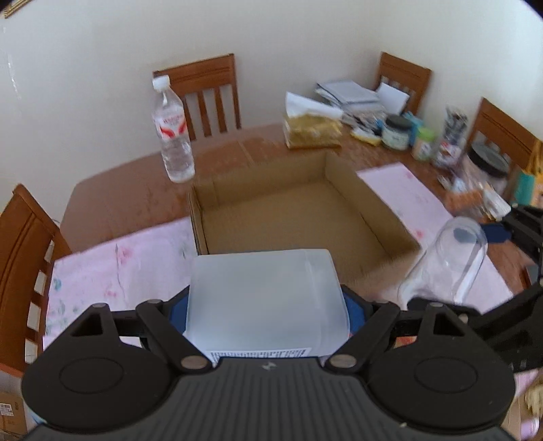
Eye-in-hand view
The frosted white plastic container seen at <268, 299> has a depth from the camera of 0.12m.
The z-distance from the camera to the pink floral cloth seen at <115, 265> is 0.36m.
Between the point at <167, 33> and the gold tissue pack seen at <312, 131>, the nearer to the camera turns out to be the gold tissue pack seen at <312, 131>.
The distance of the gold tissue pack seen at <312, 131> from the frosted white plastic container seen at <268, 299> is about 0.50m.
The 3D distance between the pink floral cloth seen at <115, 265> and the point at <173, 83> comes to 0.96m.
